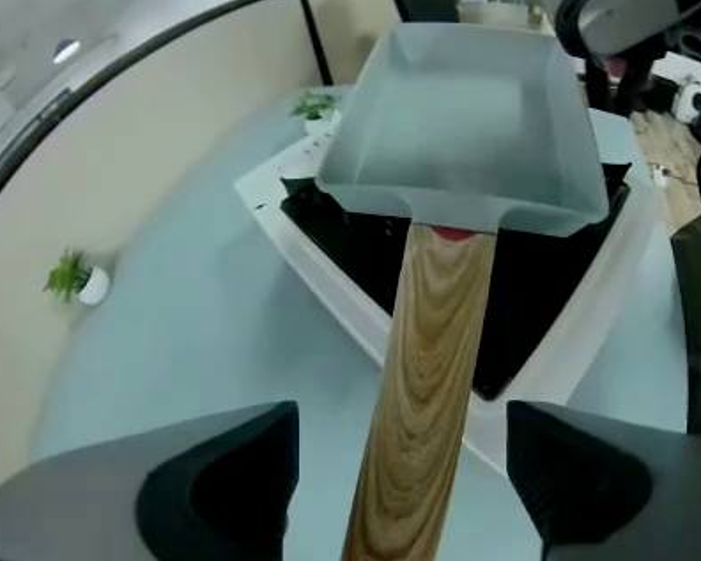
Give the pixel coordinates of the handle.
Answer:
(416, 427)

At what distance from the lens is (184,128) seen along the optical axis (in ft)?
1.604

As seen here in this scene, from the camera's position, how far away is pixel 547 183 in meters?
0.140

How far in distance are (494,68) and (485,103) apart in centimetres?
4.8

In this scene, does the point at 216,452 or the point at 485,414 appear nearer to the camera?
the point at 216,452

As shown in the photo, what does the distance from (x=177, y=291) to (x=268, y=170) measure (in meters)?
0.203

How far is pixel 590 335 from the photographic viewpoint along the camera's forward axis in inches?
4.45

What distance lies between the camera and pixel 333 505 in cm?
17.1

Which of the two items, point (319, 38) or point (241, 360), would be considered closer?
point (241, 360)

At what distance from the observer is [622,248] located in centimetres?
12.6

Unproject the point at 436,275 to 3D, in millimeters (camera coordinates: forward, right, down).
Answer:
(104, 35, -2)

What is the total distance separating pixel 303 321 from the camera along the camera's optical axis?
25.8 cm

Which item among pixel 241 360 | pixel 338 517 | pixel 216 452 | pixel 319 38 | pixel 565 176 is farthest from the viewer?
pixel 319 38

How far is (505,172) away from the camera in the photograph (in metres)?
0.151

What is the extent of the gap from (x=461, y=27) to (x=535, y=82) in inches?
3.27

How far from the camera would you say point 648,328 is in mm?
154

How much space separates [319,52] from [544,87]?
815 mm

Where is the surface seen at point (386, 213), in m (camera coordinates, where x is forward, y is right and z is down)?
(0.151, 0.020, -0.039)

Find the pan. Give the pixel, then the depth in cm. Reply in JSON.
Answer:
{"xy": [461, 126], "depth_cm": 17.2}
